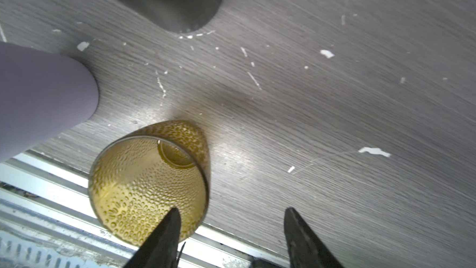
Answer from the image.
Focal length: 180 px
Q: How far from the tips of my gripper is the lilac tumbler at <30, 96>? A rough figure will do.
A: 15 cm
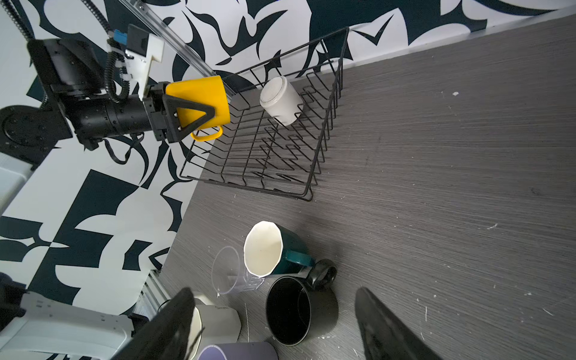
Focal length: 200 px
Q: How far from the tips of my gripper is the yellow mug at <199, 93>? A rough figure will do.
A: 33 cm
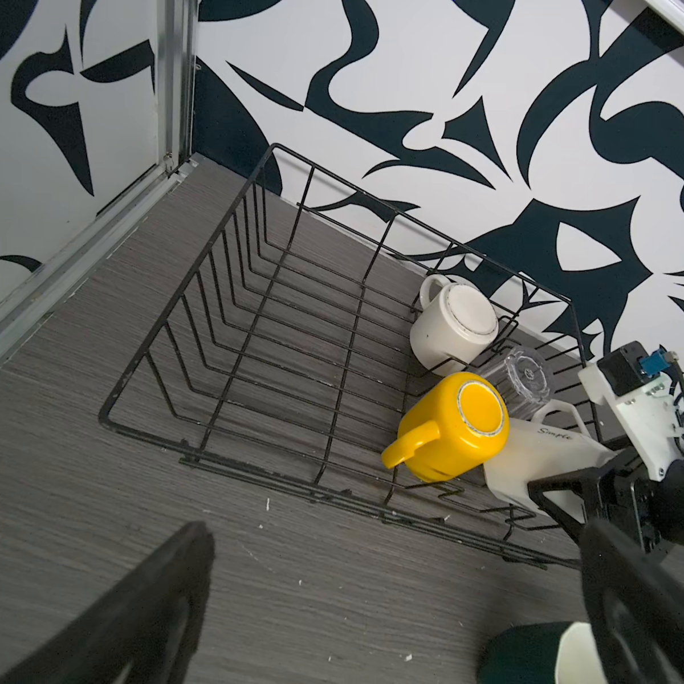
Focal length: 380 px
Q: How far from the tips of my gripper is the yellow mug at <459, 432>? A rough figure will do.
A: 24 cm
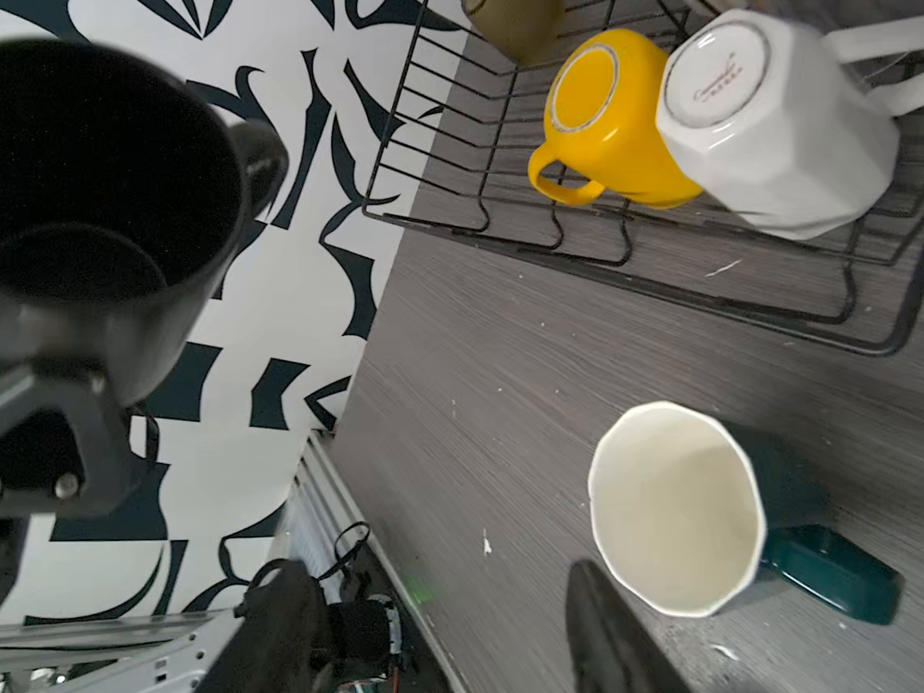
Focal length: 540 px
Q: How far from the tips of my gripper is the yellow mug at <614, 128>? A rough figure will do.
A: 25 cm
